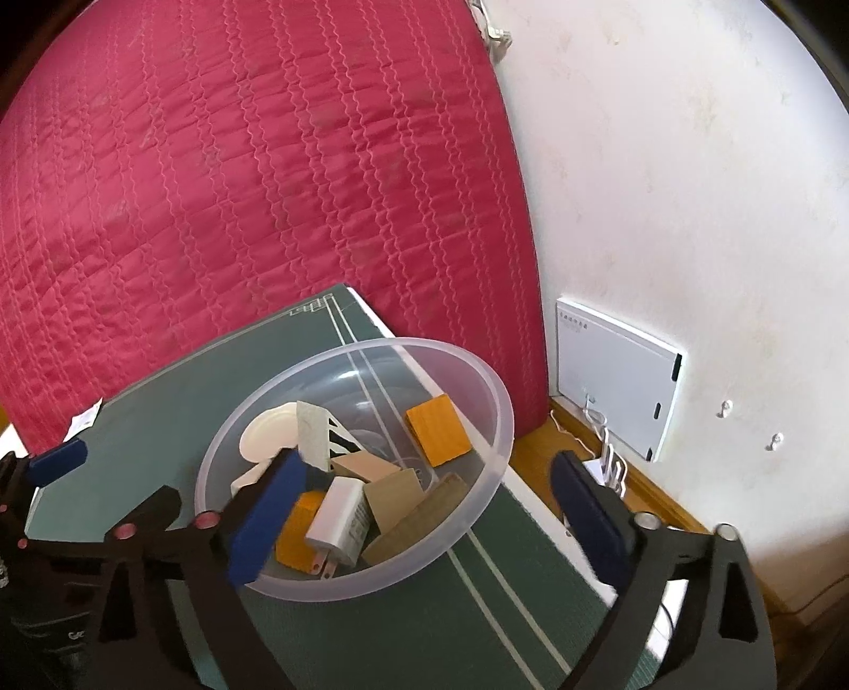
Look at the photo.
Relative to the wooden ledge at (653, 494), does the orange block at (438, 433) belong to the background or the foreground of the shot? The foreground.
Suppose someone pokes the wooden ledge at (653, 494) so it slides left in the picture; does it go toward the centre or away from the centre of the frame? Toward the centre.
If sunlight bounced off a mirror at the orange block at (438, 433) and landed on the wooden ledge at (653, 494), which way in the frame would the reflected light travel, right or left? Right.
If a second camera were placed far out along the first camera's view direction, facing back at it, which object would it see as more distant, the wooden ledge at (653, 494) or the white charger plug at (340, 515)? The white charger plug.
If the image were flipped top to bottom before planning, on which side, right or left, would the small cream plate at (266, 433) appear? Left.
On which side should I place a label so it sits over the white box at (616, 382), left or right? Right.
